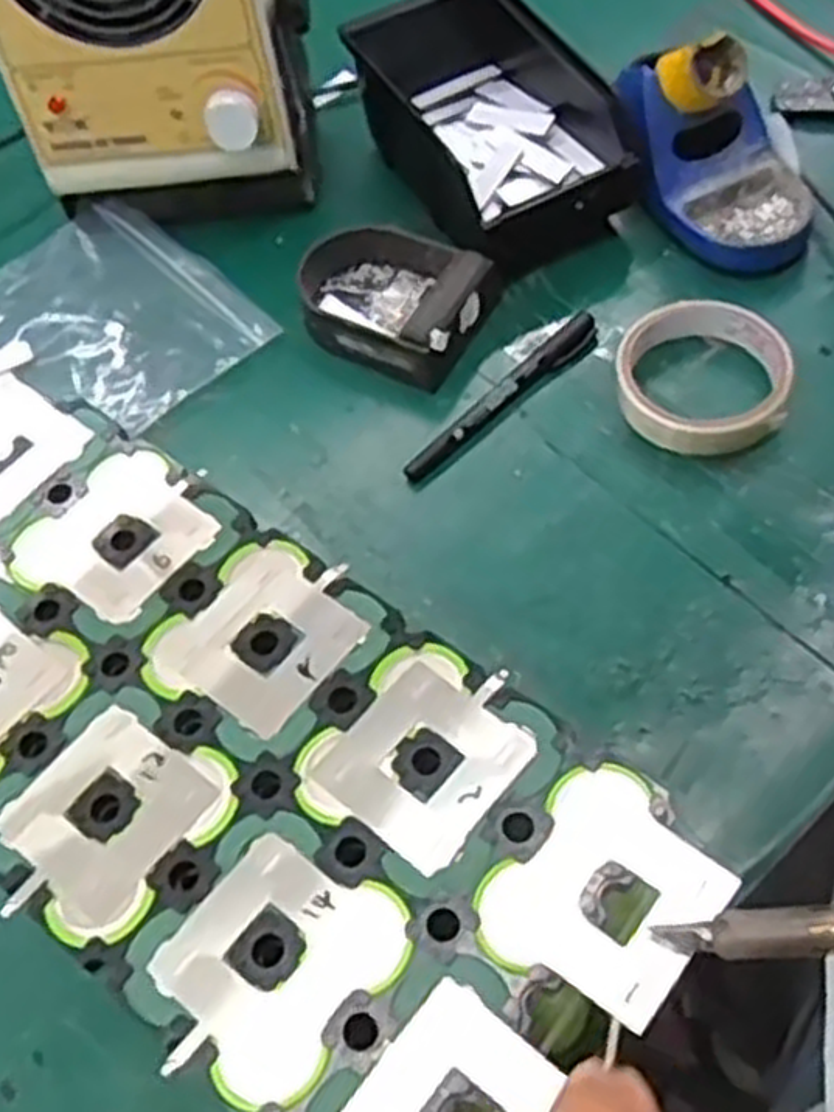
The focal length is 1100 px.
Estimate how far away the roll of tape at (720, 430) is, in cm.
57.7
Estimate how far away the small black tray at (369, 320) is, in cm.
60.8
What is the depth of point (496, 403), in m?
0.576
